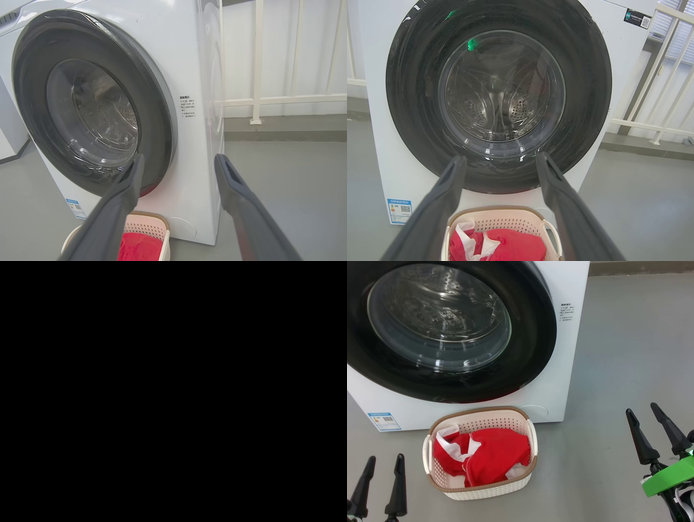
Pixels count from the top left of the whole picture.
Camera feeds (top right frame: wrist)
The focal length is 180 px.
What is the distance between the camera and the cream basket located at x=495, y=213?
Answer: about 50.8 centimetres
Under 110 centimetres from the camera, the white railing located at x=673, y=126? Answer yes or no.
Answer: no
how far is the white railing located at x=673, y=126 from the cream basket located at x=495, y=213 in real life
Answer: about 151.4 centimetres
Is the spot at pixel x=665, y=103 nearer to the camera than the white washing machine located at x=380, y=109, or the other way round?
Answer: the white washing machine located at x=380, y=109
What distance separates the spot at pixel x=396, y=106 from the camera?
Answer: about 32.1 centimetres
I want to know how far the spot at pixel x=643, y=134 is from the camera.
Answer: about 141.2 centimetres
